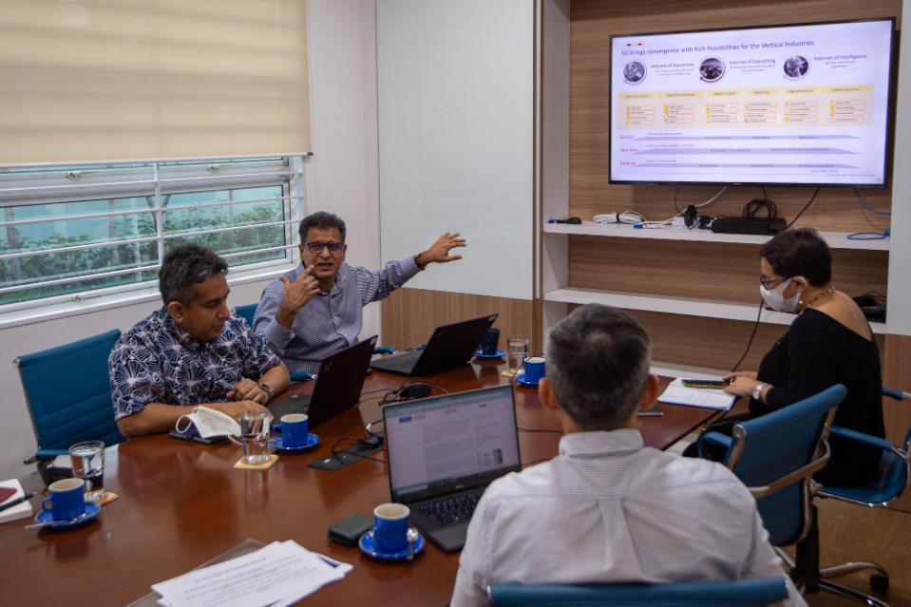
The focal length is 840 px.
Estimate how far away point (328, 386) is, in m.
2.699
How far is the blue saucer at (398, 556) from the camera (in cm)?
181.0
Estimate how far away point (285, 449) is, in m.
2.457
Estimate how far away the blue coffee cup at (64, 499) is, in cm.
196.7
